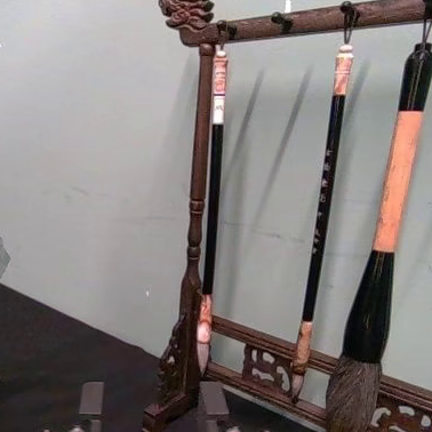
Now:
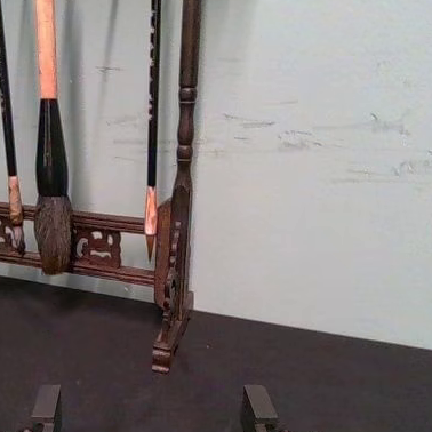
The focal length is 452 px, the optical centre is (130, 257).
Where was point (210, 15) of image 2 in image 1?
out of view
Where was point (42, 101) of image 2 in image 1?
[375, 252]
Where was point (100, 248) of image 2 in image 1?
[406, 426]
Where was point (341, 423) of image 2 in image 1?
out of view
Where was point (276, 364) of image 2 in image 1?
out of view
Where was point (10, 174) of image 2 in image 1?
[305, 319]
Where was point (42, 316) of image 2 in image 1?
out of view
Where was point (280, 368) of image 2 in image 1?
out of view
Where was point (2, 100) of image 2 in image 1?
[317, 240]
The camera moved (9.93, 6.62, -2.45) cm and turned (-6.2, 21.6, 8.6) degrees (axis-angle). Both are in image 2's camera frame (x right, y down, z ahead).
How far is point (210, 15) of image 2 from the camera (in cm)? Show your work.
Same point in image 1: out of view, so can't triangulate
Depth: about 33.5 cm
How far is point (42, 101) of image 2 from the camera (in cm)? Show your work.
Same point in image 1: (375, 252)
Lens distortion: small
Without the rotation = (375, 252) rotated by (6.2, -21.6, -8.6) degrees = (180, 185)
Parallax in x = 180 - 42 = 138 px
Pixels from centre = 180 - 130 = 50 px
Depth = (focal length * move right - pixels from centre * move ahead) / parallax = (452 * 9.93 - 50 * (-2.45)) / 138 = (4488.36 - (-122.5)) / 138 = 4610.86 / 138 = 33.4 cm
